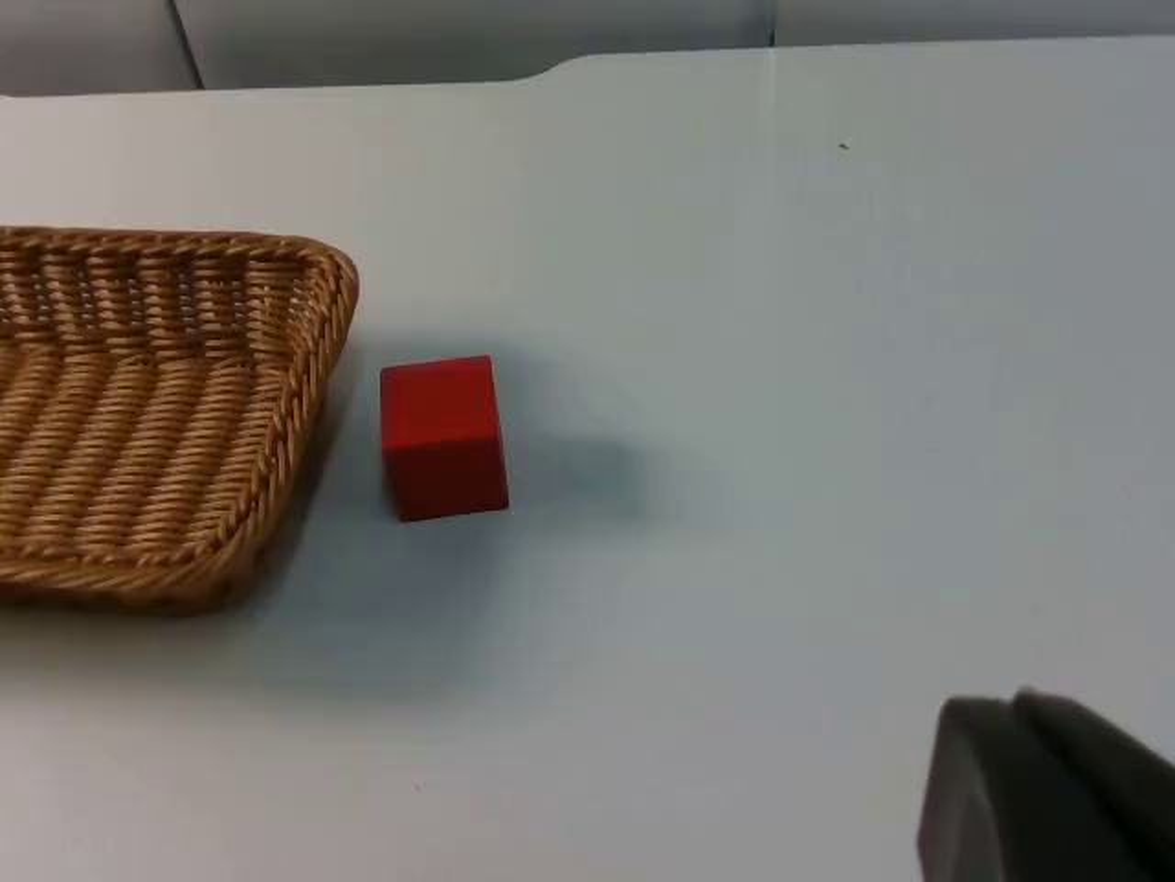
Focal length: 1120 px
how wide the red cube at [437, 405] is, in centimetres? 4.8 centimetres
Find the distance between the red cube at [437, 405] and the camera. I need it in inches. 18.6 inches
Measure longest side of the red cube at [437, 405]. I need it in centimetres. 6.8 centimetres
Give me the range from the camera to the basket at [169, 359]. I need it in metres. 0.555 metres
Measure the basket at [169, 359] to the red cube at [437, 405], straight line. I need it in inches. 6.6 inches
